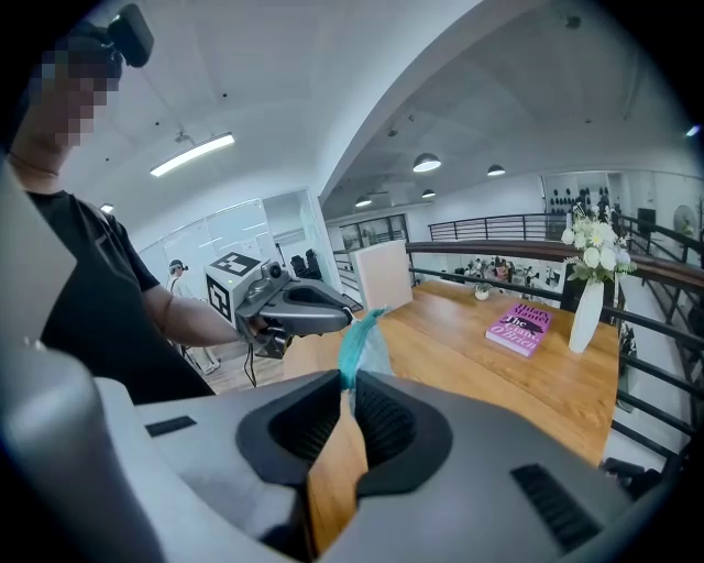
Q: How far away does pixel (227, 365) sit from the point where this was shot?
a) 2.05 m b) 7.98 m c) 4.04 m
A: a)
Q: Range to pixel (220, 249)?
a) 1.28 m b) 2.73 m c) 5.82 m
A: b)
Q: Measured from the camera, is pixel (403, 175) farther than pixel (199, 278)?
a) No b) Yes
A: b)
Q: Pixel (334, 166) is how far from the camera?
a) 2.97 m b) 2.01 m
A: b)
Q: From the camera, how far is pixel (391, 274)?
a) 0.78 m b) 1.12 m
A: a)
Q: Estimate depth: pixel (385, 159).
a) 3.97 m b) 0.37 m c) 0.82 m d) 1.80 m
A: a)
